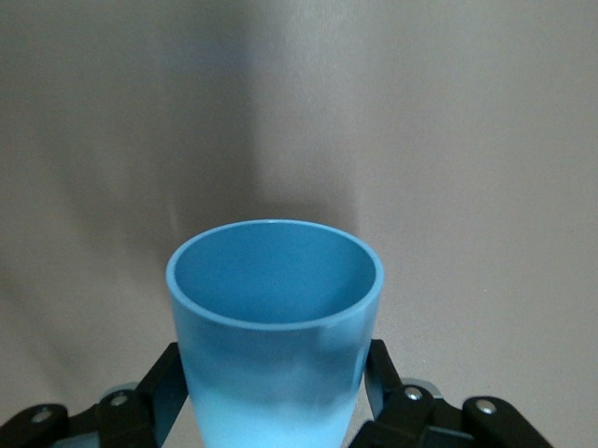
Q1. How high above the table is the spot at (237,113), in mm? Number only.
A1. 0

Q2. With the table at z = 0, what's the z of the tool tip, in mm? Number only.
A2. 30

